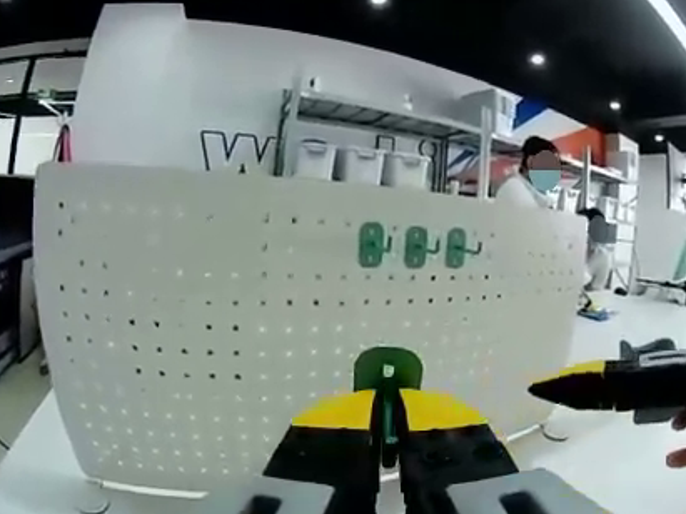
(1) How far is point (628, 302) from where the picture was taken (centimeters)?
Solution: Approx. 136 centimeters
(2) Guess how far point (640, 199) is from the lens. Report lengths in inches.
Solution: Approx. 149 inches
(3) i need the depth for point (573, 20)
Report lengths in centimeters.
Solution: Approx. 198 centimeters
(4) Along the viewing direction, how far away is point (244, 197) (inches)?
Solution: Approx. 12 inches
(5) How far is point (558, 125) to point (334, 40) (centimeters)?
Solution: Approx. 292 centimeters
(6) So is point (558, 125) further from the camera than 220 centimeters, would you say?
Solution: Yes
